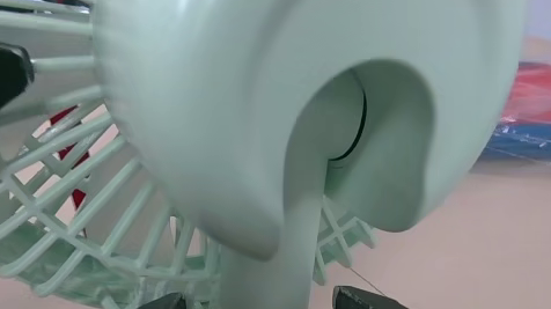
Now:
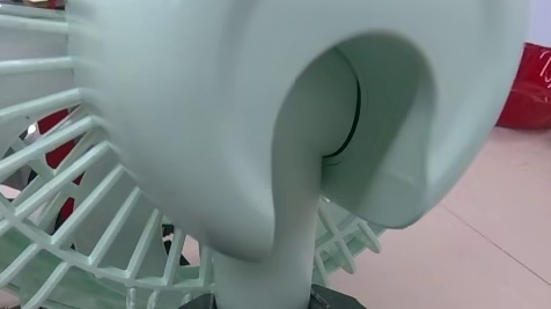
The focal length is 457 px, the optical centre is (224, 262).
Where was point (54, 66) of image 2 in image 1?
moved
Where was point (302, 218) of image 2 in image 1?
moved
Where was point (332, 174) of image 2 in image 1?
on the gripper
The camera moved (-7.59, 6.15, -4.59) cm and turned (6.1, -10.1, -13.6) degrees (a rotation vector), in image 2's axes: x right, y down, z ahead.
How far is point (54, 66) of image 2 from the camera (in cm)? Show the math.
In image 1: it moved, so can't triangulate
Depth by eye ~ 6.5 cm
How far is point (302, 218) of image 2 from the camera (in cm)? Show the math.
In image 1: it moved, so can't triangulate
Depth by eye ~ 7.2 cm
